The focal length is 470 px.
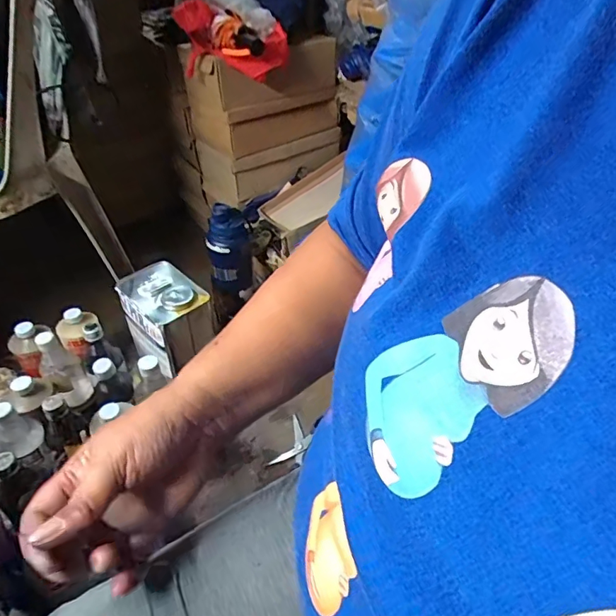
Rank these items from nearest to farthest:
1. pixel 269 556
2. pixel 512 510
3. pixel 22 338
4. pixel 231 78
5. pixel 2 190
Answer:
pixel 512 510 → pixel 269 556 → pixel 2 190 → pixel 22 338 → pixel 231 78

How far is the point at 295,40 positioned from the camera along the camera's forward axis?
3.291ft

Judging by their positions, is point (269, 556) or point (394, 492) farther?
point (269, 556)

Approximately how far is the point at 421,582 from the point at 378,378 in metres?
0.070

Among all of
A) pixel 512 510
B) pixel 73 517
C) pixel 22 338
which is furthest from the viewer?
pixel 22 338

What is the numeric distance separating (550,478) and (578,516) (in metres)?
0.012

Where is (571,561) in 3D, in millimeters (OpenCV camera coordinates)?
(72, 69, 129)

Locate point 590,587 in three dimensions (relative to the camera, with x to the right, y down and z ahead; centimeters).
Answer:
(7.4, 7.3, 12.3)

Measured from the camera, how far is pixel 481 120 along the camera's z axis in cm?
18.6

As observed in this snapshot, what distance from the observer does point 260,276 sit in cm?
117.1

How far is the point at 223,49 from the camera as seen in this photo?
92.4 centimetres

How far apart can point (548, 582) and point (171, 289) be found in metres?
0.799

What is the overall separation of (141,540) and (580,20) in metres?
0.364

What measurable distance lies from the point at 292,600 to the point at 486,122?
293mm

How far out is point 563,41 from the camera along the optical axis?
0.525ft

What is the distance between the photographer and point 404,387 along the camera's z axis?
0.177 metres

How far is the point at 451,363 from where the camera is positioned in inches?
6.74

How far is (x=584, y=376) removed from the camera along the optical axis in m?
0.143

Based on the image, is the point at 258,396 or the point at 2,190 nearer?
the point at 258,396

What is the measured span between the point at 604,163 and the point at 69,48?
0.919 metres

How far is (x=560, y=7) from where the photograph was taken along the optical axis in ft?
0.530

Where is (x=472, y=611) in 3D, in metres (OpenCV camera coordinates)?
(0.049, 0.091, 0.142)
